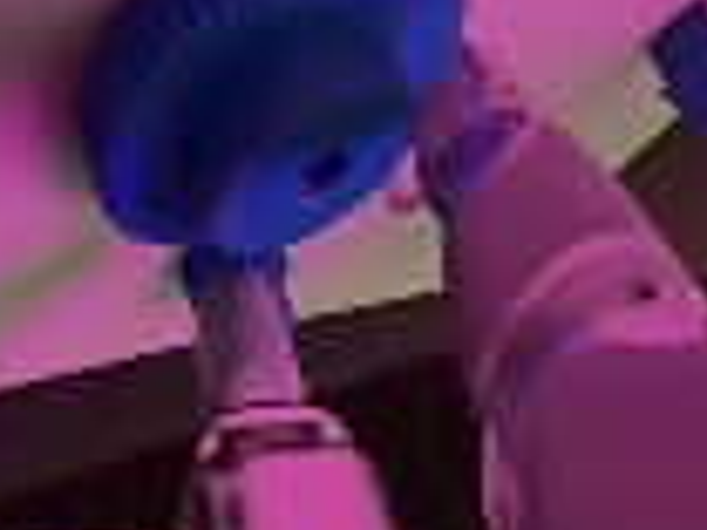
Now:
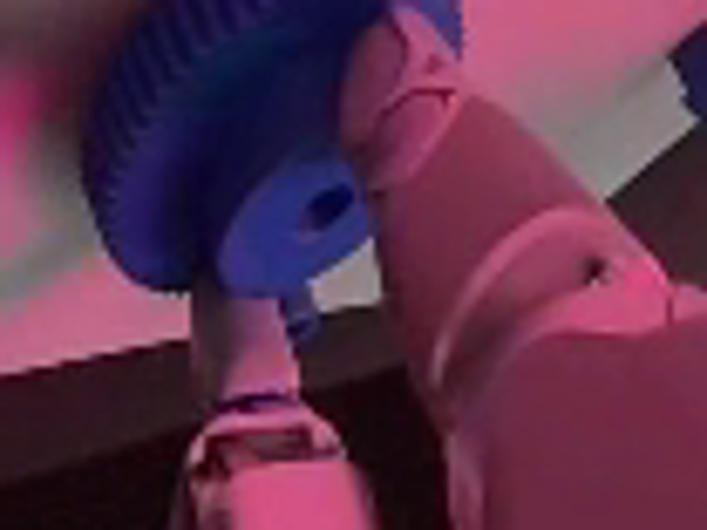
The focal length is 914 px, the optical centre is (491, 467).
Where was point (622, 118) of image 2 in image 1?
[598, 112]
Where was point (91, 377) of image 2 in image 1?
[78, 390]
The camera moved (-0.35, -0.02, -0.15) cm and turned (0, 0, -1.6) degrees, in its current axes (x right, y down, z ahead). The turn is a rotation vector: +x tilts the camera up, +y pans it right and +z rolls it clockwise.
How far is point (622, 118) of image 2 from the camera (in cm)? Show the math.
Match in image 1: (598, 112)
Lens distortion: too large to triangulate
Depth by eye ≈ 25.0 cm
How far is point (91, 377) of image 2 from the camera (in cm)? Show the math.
Match in image 1: (78, 390)
Lens distortion: too large to triangulate
Depth by eye ≈ 21.1 cm
